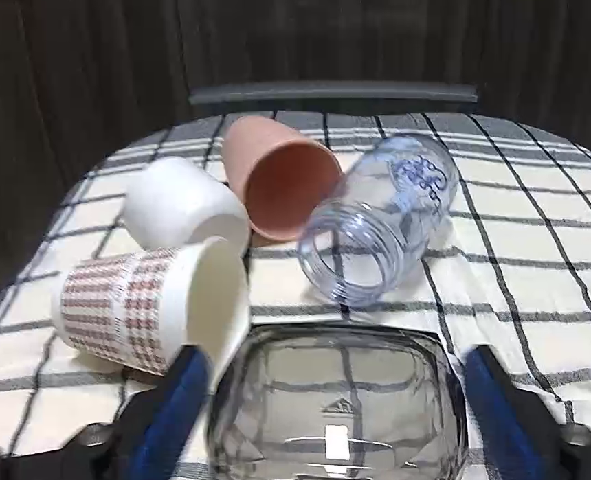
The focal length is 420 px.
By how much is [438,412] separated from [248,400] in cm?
4.6

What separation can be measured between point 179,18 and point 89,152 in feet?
1.285

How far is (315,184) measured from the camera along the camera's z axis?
30.0 centimetres

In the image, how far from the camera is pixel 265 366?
104mm

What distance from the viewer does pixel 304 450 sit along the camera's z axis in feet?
0.284

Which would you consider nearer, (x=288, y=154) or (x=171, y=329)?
(x=171, y=329)

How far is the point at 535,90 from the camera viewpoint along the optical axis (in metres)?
0.746

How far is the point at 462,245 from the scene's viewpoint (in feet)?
0.938

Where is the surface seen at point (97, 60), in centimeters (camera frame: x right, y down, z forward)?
(-43.0, -37.9, 77.2)

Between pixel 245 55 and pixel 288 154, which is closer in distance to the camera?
pixel 288 154

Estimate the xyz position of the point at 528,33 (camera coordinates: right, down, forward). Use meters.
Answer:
(0.455, -0.417, 0.677)

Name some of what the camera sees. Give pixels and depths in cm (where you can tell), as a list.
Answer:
- clear glass cup [337,446]
- checked cloth [547,270]: 25.5 cm

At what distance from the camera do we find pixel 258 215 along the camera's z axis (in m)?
0.295

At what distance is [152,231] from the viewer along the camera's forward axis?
239 mm

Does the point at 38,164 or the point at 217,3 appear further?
the point at 38,164

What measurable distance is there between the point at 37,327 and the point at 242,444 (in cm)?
21.9

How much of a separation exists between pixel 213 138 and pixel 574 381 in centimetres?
41.9

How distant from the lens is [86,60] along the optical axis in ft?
2.535
